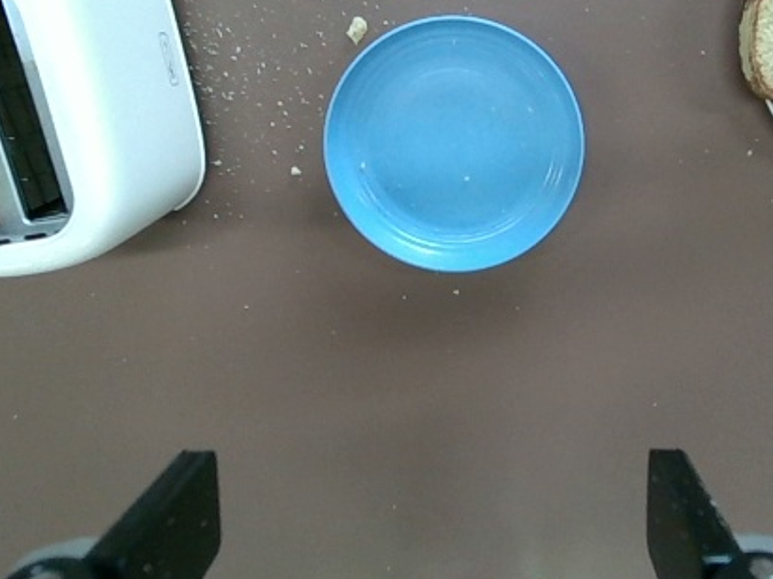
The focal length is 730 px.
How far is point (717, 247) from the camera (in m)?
0.607
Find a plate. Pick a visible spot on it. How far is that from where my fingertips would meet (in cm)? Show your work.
Where the fingertips would meet: pixel (436, 466), depth ≈ 16.4 cm
Plate: pixel (452, 121), depth ≈ 57.0 cm
Ahead = object depth − fingertip depth = 57.0 − 16.4 = 40.6 cm
Right of the fingertips ≈ -1.3 cm
Down from the fingertips ≈ -11.6 cm
Straight-line distance = √(ahead² + right² + down²) = √(40.6² + (-1.3)² + (-11.6)²) = 42.2 cm
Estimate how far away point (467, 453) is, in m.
0.651
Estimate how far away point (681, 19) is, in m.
0.561
